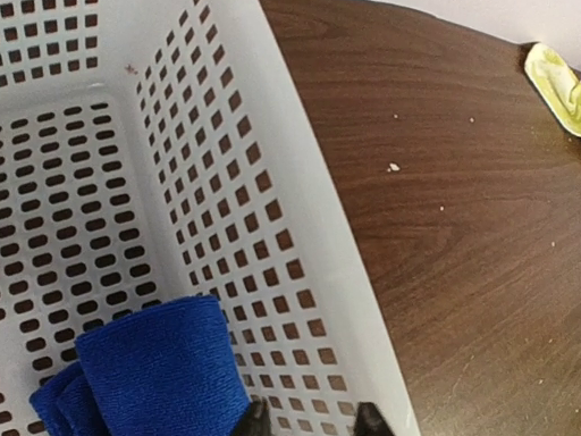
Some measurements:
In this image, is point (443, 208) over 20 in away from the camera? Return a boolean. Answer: False
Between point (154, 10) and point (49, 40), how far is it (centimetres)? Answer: About 5.6 cm.
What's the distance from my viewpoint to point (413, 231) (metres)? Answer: About 0.273 m.
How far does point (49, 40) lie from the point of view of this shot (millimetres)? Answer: About 149 mm.
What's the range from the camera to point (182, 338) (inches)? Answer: About 4.9 in.
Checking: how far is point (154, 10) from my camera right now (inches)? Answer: About 6.1 in.
